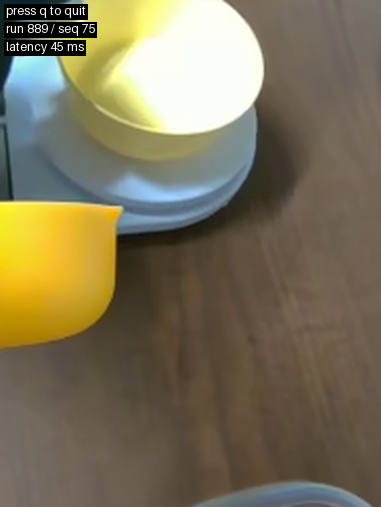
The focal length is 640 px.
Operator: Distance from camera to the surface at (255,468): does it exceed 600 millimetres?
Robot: no
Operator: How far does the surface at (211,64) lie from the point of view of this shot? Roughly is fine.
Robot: 384 millimetres
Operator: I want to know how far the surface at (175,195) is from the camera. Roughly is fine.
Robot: 366 millimetres
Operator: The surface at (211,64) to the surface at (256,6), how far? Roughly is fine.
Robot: 158 millimetres
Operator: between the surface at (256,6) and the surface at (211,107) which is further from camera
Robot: the surface at (256,6)
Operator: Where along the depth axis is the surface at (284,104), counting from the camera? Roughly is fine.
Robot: 471 millimetres
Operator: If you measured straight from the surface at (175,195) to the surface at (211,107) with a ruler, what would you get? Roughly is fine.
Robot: 55 millimetres
